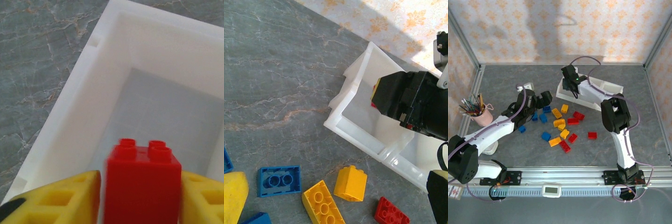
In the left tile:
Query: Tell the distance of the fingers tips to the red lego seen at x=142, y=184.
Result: About 0.8 in straight-line.
